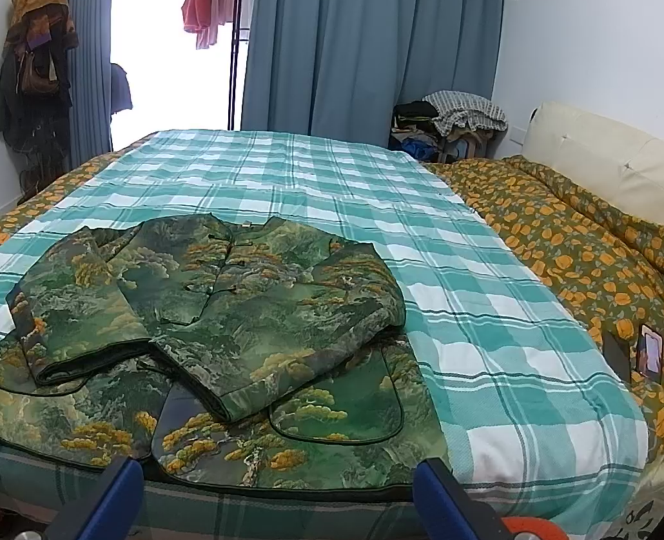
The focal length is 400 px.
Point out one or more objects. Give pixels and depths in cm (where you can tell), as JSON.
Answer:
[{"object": "orange-flowered quilt", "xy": [605, 263], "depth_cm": 82.6}, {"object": "phone", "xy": [650, 350]}]

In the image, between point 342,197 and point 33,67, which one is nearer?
point 342,197

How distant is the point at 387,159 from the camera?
1.727 metres

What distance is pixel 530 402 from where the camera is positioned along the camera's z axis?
461 mm

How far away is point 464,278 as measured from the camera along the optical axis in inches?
30.81

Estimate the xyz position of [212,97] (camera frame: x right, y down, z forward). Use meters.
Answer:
(-0.876, -1.407, 2.835)

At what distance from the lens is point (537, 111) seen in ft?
5.677

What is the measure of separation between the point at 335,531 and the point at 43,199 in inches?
42.50

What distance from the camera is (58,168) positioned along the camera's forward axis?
224.1 cm

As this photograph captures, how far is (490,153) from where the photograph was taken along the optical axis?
2500 mm

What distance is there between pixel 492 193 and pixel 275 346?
1204 mm

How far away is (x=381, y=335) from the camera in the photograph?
0.484m

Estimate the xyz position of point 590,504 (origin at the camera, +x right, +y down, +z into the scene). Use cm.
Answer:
(34.3, 26.5, 35.7)

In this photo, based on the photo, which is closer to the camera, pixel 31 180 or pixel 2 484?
pixel 2 484

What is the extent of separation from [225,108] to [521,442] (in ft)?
9.749

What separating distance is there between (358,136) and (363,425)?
2.357 metres

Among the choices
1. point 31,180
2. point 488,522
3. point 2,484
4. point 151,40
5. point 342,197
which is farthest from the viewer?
point 151,40

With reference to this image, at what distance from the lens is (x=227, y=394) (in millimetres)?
329
